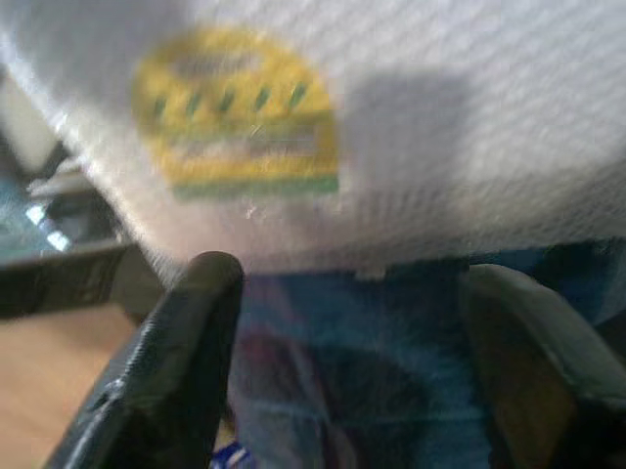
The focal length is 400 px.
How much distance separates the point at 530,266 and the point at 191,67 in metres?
0.224

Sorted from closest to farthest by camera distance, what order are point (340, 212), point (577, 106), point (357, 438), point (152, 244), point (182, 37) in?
point (182, 37) < point (577, 106) < point (340, 212) < point (152, 244) < point (357, 438)

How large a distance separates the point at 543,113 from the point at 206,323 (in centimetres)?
16.1

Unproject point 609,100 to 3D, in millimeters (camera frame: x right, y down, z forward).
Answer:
(119, -55, 161)

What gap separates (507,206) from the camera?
207 mm

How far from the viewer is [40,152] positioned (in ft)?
1.162

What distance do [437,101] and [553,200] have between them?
0.098 metres

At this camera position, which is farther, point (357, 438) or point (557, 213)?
point (357, 438)

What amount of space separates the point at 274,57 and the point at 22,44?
0.289 ft

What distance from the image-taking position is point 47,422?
67.4 cm

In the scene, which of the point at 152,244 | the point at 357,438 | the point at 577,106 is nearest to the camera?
the point at 577,106

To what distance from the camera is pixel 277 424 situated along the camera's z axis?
1.419 ft

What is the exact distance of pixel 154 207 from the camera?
0.205m

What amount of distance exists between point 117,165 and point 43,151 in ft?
0.794

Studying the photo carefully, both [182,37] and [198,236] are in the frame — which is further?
[198,236]

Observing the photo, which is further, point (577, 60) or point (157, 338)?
point (577, 60)

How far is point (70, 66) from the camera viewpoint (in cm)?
14.3

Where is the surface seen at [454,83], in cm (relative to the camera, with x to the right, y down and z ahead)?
(5.3, -5.7, 15.1)

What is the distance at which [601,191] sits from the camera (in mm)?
204

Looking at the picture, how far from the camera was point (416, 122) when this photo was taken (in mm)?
163

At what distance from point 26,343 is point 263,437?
1.054 ft

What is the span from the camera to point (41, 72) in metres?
0.146

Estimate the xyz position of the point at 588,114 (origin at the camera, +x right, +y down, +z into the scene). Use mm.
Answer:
(114, -50, 165)
